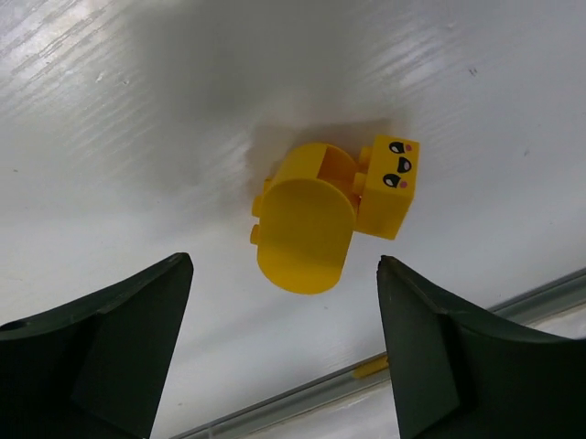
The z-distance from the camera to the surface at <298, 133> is 157 millimeters.
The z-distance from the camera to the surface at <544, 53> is 151 millimeters.
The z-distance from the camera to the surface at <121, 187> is 160 millimeters.
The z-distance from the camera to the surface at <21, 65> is 123 millimeters.
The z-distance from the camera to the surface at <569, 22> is 145 millimeters.
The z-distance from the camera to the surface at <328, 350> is 279 millimeters.
